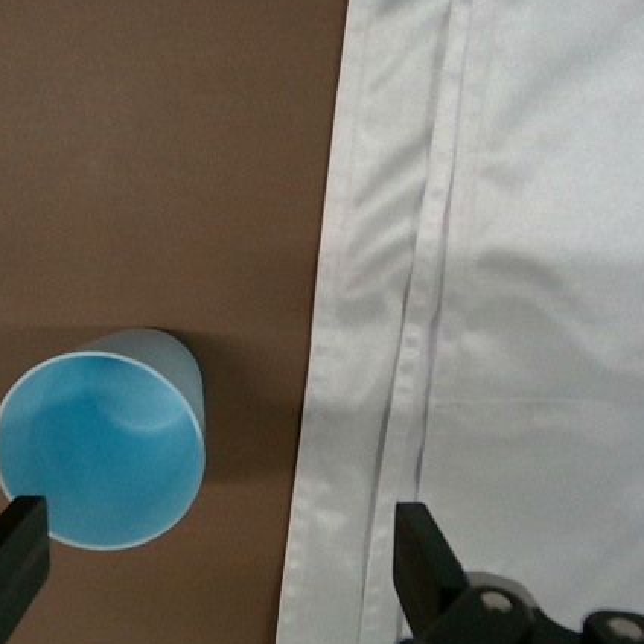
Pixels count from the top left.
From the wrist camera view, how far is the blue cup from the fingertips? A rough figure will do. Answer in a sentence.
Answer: The fingertips are 14 centimeters from the blue cup.
